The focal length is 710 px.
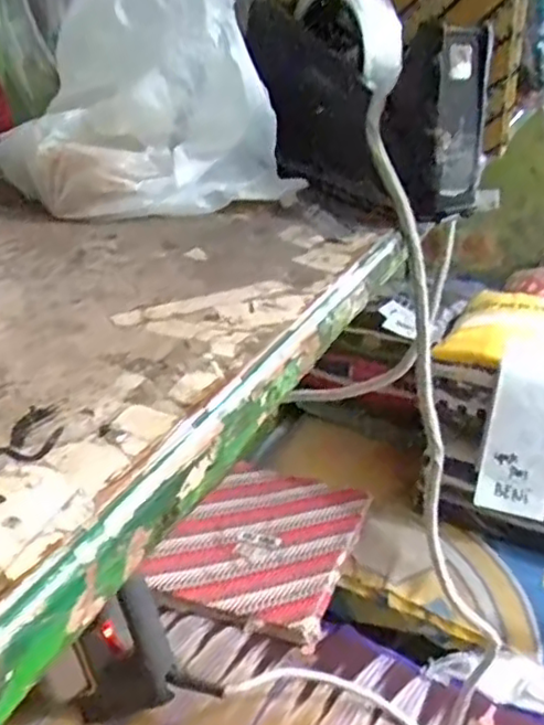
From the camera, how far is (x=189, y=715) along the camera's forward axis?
0.646m

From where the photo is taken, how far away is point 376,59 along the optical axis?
0.416m

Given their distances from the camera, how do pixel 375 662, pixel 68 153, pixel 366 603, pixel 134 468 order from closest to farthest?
pixel 134 468 < pixel 68 153 < pixel 375 662 < pixel 366 603

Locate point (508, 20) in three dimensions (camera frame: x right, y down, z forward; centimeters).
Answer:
(16.6, -24.1, 48.4)

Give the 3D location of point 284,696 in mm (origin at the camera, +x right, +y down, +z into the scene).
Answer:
(12, 311, 668)

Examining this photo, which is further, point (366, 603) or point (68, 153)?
point (366, 603)

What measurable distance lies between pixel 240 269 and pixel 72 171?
0.110 metres

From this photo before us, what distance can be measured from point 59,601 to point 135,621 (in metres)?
0.468

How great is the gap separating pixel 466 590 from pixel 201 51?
0.753 m

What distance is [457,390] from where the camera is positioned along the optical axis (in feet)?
2.906

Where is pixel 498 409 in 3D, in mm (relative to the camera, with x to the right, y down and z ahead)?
(270, 57, 837)

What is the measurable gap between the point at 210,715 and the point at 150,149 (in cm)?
50.8

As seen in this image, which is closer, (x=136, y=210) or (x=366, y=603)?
(x=136, y=210)

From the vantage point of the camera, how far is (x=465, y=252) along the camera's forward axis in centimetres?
156.8

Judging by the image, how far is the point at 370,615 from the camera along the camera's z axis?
91.9 cm

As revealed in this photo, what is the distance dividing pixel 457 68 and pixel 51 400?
285mm

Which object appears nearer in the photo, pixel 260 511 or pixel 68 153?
pixel 68 153

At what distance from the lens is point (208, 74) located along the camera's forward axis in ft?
1.255

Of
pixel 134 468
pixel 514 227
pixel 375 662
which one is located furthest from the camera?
pixel 514 227

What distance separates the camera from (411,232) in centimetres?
39.6

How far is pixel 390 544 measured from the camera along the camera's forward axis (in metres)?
0.922

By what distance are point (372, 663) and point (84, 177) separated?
560mm

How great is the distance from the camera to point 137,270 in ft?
1.067
